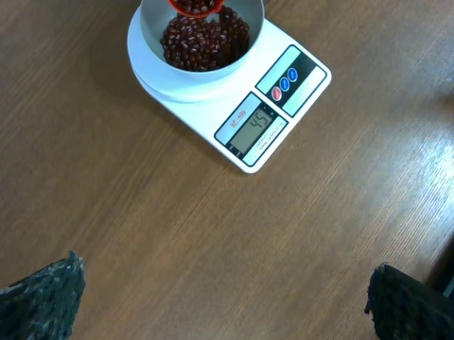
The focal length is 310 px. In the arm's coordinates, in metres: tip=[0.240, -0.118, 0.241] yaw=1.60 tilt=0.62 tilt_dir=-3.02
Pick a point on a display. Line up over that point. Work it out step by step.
Display: pixel (254, 127)
Going straight down, the gripper lands at: (243, 237)
Error right in the image ≈ 0.012 m
Error up in the image ≈ 0.121 m
Image right, in the arm's axes = (cos(yaw), sin(yaw)) = (cos(1.60), sin(1.60)) = (-0.029, 1.000)
Image up, in the arm's axes = (-sin(yaw), cos(yaw)) = (-1.000, -0.029)
Move = error right × image right + error up × image up = 0.012 × (-0.029, 1.000) + 0.121 × (-1.000, -0.029) = (-0.121, 0.008) m
Goal = tip + move = (0.240, -0.118) + (-0.121, 0.008) = (0.119, -0.110) m
Distance to move = √((-0.121)² + 0.008²) = 0.121 m
Already lined up (within 0.02 m)? 0.121 ≥ 0.02, so no
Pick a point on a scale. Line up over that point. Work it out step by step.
Scale: pixel (242, 109)
Going straight down, the gripper lands at: (243, 237)
Error right in the image ≈ -0.002 m
Error up in the image ≈ 0.141 m
Image right, in the arm's axes = (cos(yaw), sin(yaw)) = (cos(1.60), sin(1.60)) = (-0.029, 1.000)
Image up, in the arm's axes = (-sin(yaw), cos(yaw)) = (-1.000, -0.029)
Move = error right × image right + error up × image up = -0.002 × (-0.029, 1.000) + 0.141 × (-1.000, -0.029) = (-0.141, -0.006) m
Goal = tip + move = (0.240, -0.118) + (-0.141, -0.006) = (0.099, -0.124) m
Distance to move = √((-0.141)² + (-0.006)²) = 0.141 m
Already lined up (within 0.02 m)? 0.141 ≥ 0.02, so no
